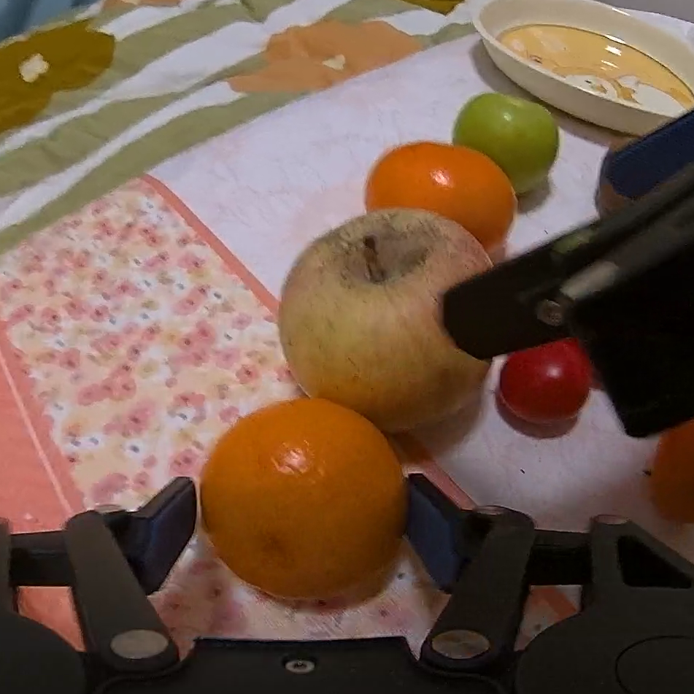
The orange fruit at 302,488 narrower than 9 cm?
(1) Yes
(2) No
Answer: 1
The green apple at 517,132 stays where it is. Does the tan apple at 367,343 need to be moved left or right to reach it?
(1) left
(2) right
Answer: 2
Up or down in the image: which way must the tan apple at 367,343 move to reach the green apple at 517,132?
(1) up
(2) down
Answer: 1
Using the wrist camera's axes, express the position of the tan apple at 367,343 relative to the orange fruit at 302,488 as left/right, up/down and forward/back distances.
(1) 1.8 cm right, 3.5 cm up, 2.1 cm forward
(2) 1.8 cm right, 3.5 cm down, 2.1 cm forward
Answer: 1
